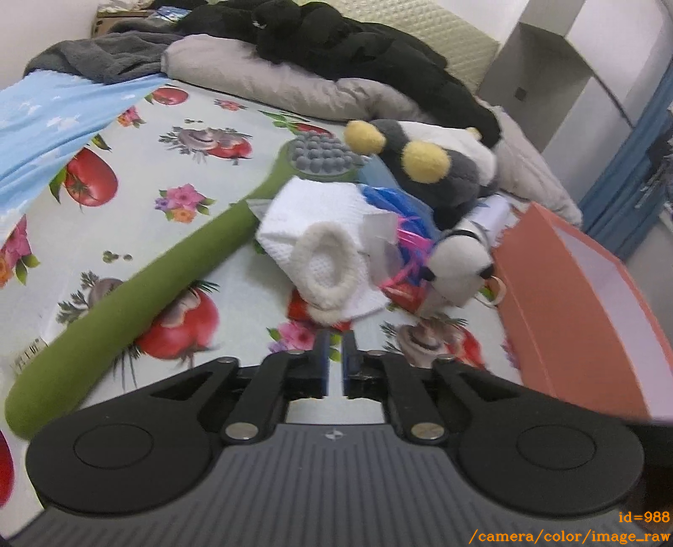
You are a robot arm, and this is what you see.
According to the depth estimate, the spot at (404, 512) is 3.7cm from the camera.
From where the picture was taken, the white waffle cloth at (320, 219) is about 26.3cm away.
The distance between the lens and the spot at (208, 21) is 58.3cm.
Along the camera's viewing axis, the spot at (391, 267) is 28.7cm out.
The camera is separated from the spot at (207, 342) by 19.8cm.
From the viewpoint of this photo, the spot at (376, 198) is 30.4cm away.
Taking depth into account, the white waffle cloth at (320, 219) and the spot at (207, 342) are 13.4cm apart.
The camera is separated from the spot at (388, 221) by 28.3cm.
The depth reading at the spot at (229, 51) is 51.8cm.
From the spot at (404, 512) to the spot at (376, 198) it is 28.8cm.
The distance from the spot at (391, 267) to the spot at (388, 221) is 4.2cm.
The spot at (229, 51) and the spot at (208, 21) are 22.8cm apart.
